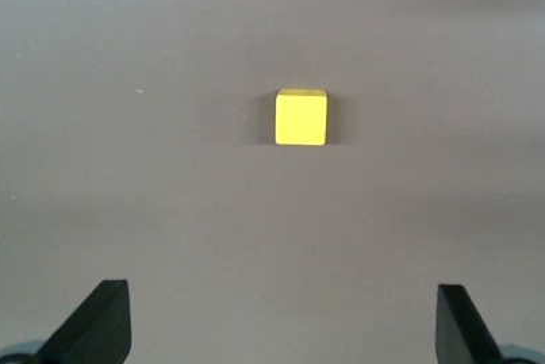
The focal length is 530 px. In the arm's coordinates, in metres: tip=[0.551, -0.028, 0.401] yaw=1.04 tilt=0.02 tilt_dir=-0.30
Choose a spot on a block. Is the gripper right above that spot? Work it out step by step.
Block: at (300, 119)
Going straight down, the gripper lands at: (306, 117)
Error right in the picture ≈ -0.005 m
Error up in the picture ≈ -0.002 m
Picture right, in the arm's axes = (cos(yaw), sin(yaw)) = (cos(1.04), sin(1.04)) = (0.506, 0.862)
Picture up, in the arm's axes = (-sin(yaw), cos(yaw)) = (-0.862, 0.506)
Move = error right * picture right + error up * picture up = -0.005 * (0.506, 0.862) + (-0.002) * (-0.862, 0.506) = (-0.001, -0.005) m
Target = tip + move = (0.551, -0.028) + (-0.001, -0.005) = (0.550, -0.033) m
Distance to move = sqrt((-0.001)^2 + (-0.005)^2) = 0.005 m
Lined up (within 0.02 m)? 0.005 < 0.02, so yes
